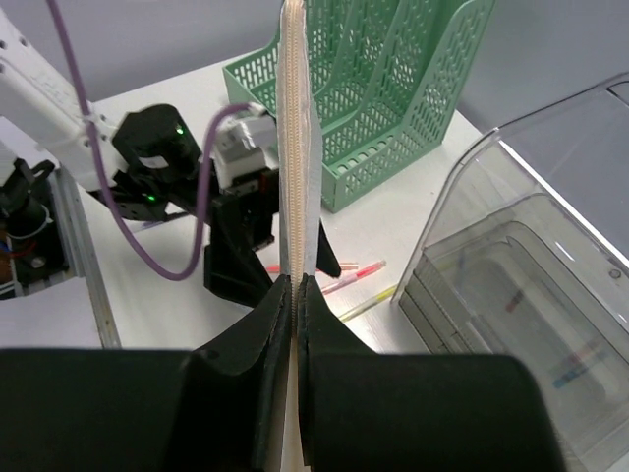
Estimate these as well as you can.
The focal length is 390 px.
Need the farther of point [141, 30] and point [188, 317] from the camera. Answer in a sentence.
As for point [141, 30] and point [188, 317], the farther away is point [141, 30].

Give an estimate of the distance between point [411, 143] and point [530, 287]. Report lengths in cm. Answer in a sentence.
The segment joining point [411, 143] and point [530, 287] has a length of 36.7 cm.

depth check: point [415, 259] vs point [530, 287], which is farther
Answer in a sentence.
Measured from the camera, the farther of point [415, 259] and point [530, 287] is point [415, 259].

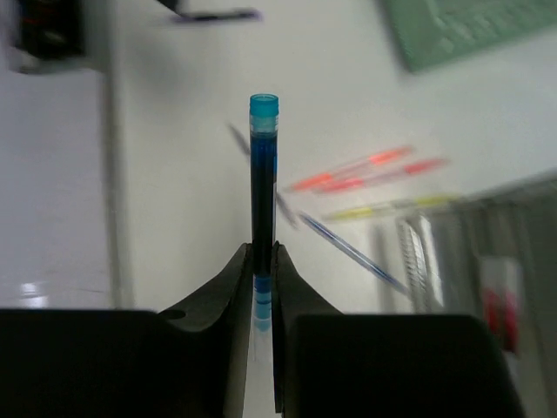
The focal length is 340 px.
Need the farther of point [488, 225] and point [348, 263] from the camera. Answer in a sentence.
As for point [488, 225] and point [348, 263], the farther away is point [348, 263].

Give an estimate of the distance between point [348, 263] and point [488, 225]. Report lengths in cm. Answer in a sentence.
The segment joining point [348, 263] and point [488, 225] has a length of 14.4 cm.

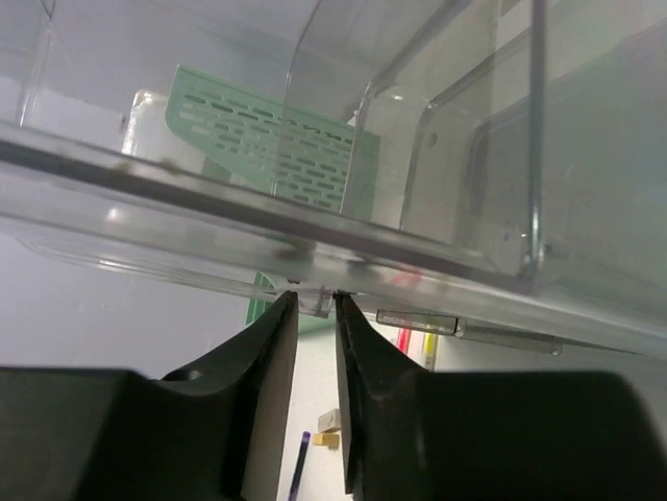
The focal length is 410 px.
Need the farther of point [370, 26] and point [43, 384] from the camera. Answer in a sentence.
As for point [370, 26] and point [43, 384], the farther away is point [370, 26].

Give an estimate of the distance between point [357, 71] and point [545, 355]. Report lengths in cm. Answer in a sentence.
The segment joining point [357, 71] and point [545, 355] has a length of 19.4 cm.

